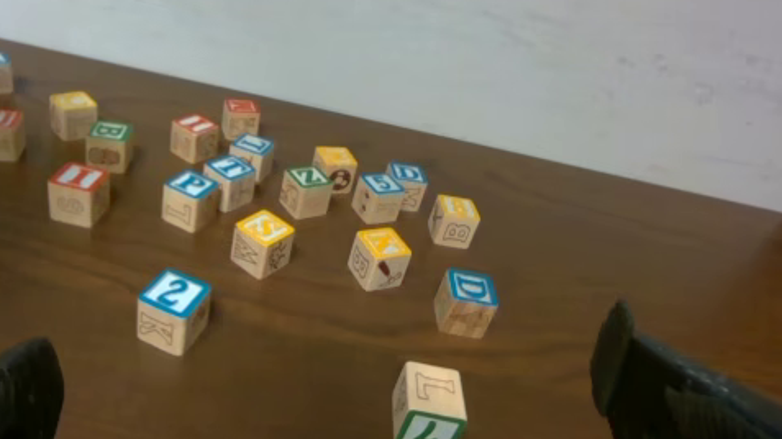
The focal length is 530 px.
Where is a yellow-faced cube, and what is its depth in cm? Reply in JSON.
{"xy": [263, 241], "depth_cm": 34.3}
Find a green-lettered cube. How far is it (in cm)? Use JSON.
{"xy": [430, 418], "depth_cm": 26.0}
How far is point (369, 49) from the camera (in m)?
0.58
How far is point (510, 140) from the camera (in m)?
0.62
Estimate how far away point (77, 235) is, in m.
0.36
